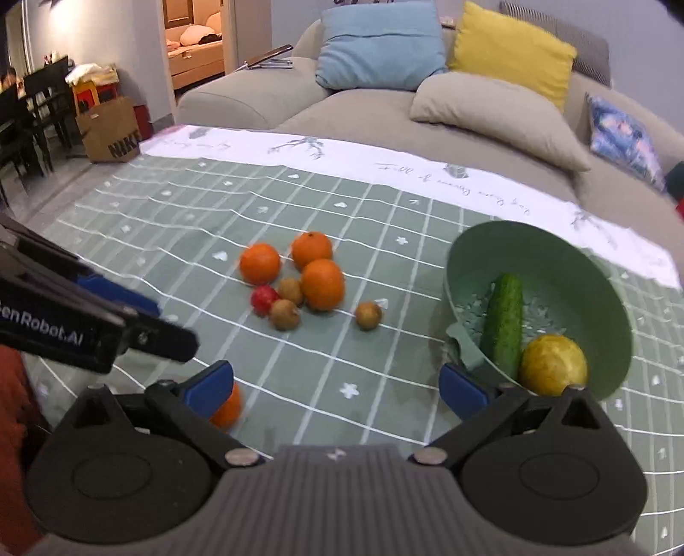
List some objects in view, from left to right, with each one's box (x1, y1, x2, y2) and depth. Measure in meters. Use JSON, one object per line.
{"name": "cardboard box", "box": [77, 97, 142, 162], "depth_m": 1.368}
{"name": "beige sofa", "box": [179, 22, 684, 283], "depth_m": 0.773}
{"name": "beige pillow", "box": [180, 25, 214, 46], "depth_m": 3.138}
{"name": "orange fruit", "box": [239, 243, 281, 285], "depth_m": 0.311}
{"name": "small red fruit", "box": [251, 285, 280, 317], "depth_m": 0.292}
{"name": "small brown fruit", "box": [269, 299, 301, 331], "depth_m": 0.281}
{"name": "small brown fruit", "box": [277, 278, 304, 307], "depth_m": 0.297}
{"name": "orange fruit", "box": [291, 231, 333, 271], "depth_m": 0.326}
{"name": "orange fruit", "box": [301, 259, 345, 311], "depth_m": 0.285}
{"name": "blue pillow", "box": [316, 1, 446, 92], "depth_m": 0.824}
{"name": "small brown fruit", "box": [355, 302, 383, 331], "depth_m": 0.285}
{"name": "beige pillow", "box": [410, 71, 590, 172], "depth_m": 0.581}
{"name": "green bowl", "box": [445, 221, 632, 400], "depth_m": 0.270}
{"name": "yellow pillow", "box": [448, 1, 577, 112], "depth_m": 0.755}
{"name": "green cucumber", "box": [480, 274, 523, 379], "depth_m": 0.246}
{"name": "yellow round fruit", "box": [518, 334, 588, 396], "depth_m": 0.208}

